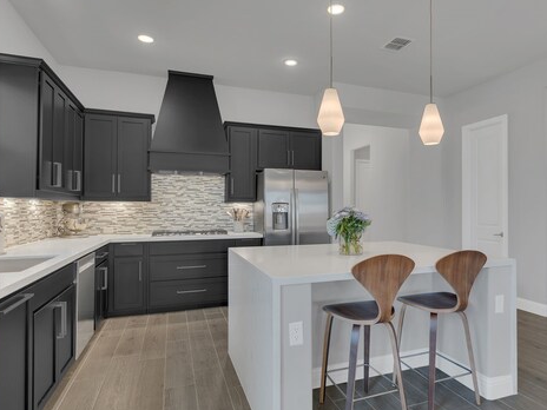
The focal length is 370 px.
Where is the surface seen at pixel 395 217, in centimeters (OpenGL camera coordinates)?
(234, -24, -676)

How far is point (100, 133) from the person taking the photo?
4.46 metres

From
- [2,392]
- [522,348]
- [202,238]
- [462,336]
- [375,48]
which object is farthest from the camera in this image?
[202,238]

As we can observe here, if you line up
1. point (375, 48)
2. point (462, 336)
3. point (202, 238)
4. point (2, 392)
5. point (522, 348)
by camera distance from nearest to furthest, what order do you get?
1. point (2, 392)
2. point (462, 336)
3. point (522, 348)
4. point (375, 48)
5. point (202, 238)

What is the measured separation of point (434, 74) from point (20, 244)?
15.6 feet

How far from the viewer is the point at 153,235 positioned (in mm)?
4602

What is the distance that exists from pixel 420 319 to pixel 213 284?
2.58 metres

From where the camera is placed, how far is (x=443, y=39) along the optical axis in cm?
347

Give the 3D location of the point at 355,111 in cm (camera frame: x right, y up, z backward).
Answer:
(115, 130, -498)

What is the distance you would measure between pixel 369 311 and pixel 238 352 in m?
1.09

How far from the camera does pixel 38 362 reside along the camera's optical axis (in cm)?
215

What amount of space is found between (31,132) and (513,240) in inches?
197

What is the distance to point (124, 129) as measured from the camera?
4.53 m

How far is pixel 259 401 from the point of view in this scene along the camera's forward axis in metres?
2.04

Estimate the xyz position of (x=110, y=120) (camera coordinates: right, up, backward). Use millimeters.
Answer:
(-1893, 990, -4487)

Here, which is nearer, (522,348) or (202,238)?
(522,348)

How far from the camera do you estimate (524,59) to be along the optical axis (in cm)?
384

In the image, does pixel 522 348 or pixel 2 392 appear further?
pixel 522 348

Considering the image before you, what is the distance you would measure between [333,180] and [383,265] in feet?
10.5

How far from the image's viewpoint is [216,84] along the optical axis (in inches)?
199

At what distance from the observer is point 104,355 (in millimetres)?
3211

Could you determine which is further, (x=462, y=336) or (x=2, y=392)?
(x=462, y=336)

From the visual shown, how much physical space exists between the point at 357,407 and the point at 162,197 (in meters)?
3.61
